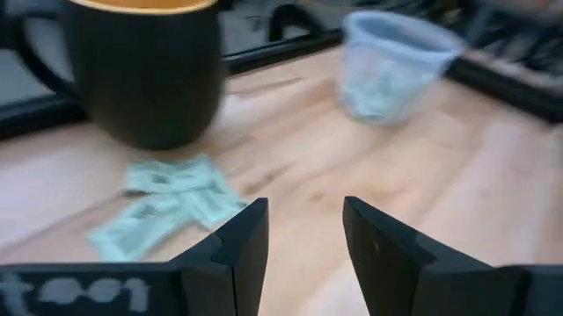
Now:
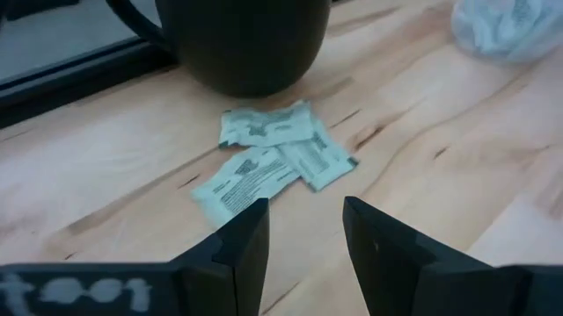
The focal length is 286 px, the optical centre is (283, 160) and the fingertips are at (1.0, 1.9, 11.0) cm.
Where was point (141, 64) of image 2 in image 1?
[53, 117]
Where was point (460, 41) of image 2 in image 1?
[345, 107]
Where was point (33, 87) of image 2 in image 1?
out of view
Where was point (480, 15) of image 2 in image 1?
[358, 87]
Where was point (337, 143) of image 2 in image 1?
[231, 190]
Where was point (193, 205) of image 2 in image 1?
[89, 247]
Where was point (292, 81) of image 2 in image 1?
[195, 135]
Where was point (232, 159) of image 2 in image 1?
[133, 204]
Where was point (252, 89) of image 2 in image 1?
[158, 141]
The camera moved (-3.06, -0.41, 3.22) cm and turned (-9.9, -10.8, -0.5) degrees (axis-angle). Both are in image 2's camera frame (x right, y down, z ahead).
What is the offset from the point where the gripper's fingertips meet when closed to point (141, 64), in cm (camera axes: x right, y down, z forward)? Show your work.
In image 1: (53, 117)
Lens distortion: small, but the point shifts too little to triangulate reliably
Estimated depth ≈ 20.6 cm
Right of the camera ≈ -10.4 cm
Down from the camera ≈ -7.0 cm
From the fingertips = (right, down, depth) - fingertips = (-10.4, -7.0, 20.6) - (1.0, 1.9, 11.0) = (-11.4, -8.9, 9.6) cm
Between the fingers? no
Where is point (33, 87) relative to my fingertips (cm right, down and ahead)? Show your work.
In image 1: out of view, so can't triangulate
Estimated depth ≈ 17.6 cm
Right of the camera ≈ -15.6 cm
Down from the camera ≈ -4.6 cm
From the fingertips = (right, down, depth) - fingertips = (-15.6, -4.6, 17.6) - (1.0, 1.9, 11.0) = (-16.6, -6.5, 6.6) cm
Between the fingers? no
